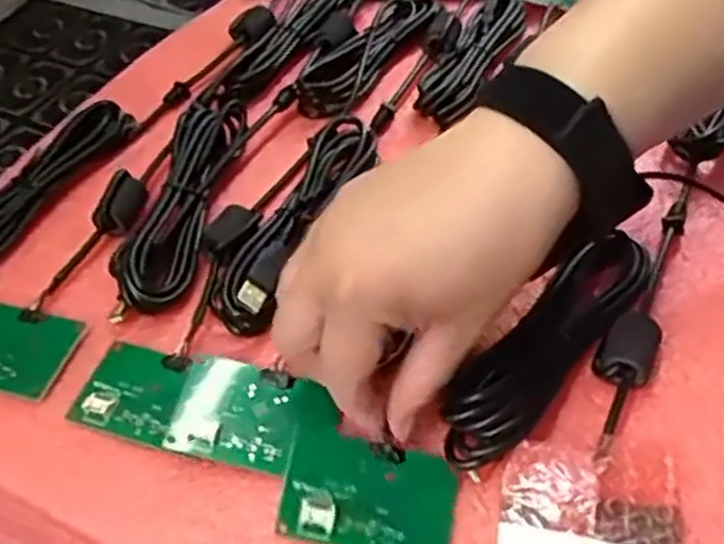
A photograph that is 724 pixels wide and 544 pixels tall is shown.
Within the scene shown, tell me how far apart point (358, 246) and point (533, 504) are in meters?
0.12

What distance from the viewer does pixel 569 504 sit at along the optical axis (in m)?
0.30

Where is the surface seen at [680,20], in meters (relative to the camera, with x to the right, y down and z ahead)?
(0.125, -0.099, 0.302)

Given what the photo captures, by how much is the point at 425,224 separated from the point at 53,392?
0.675 ft

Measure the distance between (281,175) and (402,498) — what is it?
0.21 metres

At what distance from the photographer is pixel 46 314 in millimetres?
392

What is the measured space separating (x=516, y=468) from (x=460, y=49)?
305 mm

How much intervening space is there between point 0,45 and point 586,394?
74.6 cm

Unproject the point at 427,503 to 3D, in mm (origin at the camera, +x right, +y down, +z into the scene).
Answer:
(27, 94, 313)

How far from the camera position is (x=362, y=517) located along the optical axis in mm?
305

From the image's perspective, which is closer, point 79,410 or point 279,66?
point 79,410

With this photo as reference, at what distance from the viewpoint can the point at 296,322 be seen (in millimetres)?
294

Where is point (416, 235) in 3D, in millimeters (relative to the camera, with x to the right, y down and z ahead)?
(19, -13, 275)

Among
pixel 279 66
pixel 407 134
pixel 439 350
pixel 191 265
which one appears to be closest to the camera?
pixel 439 350

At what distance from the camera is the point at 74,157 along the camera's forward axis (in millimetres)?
454

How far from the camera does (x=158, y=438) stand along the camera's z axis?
13.58 inches

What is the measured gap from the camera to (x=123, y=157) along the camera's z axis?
1.581ft

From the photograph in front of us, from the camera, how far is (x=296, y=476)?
30.7 cm

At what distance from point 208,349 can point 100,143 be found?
17.0 centimetres

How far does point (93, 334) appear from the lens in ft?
1.26

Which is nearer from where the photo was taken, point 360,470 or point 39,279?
point 360,470

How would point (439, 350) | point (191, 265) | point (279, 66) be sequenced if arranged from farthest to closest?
1. point (279, 66)
2. point (191, 265)
3. point (439, 350)

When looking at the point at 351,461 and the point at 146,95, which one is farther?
the point at 146,95
